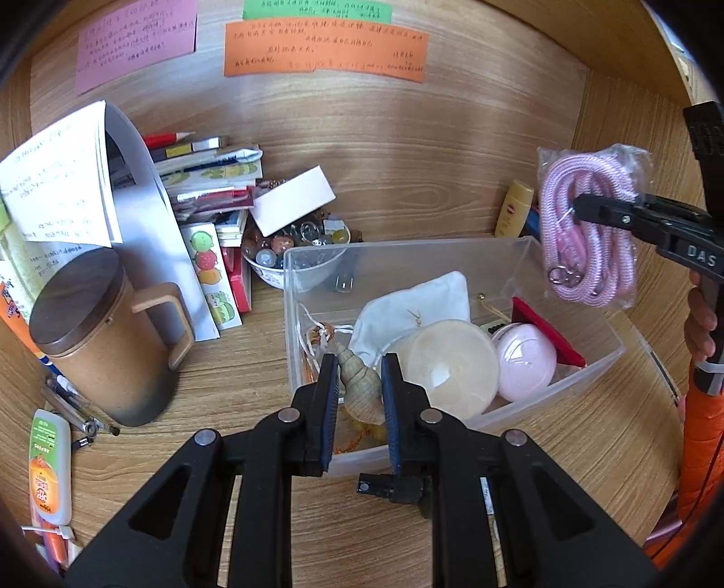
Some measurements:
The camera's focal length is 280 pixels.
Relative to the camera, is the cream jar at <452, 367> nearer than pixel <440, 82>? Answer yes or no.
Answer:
yes
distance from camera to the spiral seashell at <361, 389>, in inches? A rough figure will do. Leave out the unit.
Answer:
5
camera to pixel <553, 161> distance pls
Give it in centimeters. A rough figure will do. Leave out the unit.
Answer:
14
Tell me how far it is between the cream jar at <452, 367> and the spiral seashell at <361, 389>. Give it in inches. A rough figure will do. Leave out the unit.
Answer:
2
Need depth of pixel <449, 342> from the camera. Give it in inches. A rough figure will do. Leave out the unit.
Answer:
5
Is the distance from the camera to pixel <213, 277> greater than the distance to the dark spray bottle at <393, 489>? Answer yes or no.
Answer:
yes
